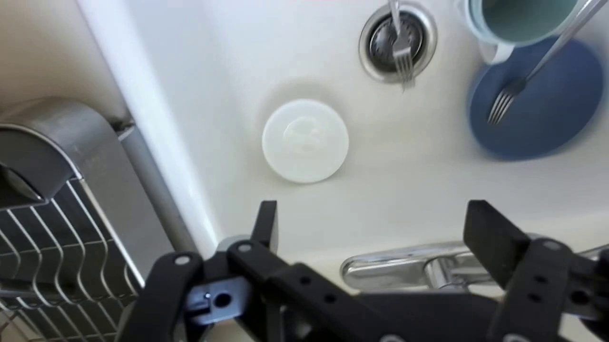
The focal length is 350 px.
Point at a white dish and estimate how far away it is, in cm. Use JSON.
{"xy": [305, 141], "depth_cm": 56.9}
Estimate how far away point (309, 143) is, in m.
0.570
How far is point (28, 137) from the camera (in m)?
0.273
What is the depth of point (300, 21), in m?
0.500
